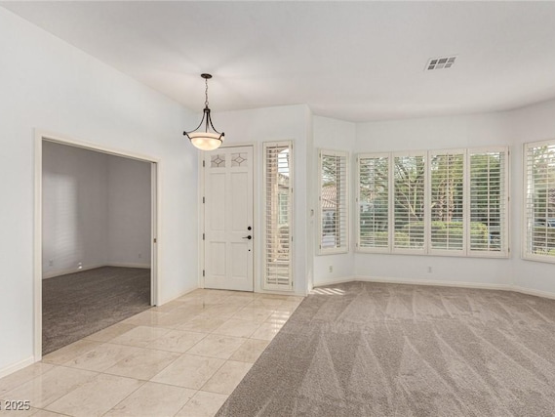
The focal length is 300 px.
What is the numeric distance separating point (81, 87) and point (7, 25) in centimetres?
77

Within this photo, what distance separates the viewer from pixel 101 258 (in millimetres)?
7674

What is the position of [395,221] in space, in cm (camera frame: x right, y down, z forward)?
(228, 24, 576)

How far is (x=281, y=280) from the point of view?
5118mm

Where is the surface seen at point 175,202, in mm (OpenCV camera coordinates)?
(-1647, -96, 4938)

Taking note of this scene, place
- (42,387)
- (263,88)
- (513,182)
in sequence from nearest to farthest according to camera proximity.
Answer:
(42,387) < (263,88) < (513,182)

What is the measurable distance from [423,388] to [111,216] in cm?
778

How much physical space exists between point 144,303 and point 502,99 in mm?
6440

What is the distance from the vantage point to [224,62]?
3.57 metres

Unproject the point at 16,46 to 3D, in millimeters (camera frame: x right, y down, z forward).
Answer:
(-2351, -1459, 2800)

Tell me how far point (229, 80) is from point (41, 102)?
2.07 m

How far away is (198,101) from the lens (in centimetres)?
491

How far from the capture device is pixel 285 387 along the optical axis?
250 centimetres

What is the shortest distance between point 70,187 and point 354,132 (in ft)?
20.7

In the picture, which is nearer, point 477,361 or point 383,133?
point 477,361

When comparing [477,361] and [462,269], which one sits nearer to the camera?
[477,361]

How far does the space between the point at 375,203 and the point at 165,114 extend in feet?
13.3

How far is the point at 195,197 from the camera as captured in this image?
18.0ft

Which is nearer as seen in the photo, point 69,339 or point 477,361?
point 477,361

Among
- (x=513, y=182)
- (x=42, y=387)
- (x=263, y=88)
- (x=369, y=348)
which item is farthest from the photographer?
(x=513, y=182)

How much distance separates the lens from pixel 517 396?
2.32 meters

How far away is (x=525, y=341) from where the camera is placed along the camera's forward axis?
3.24 meters

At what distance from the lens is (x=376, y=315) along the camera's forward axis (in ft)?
13.4
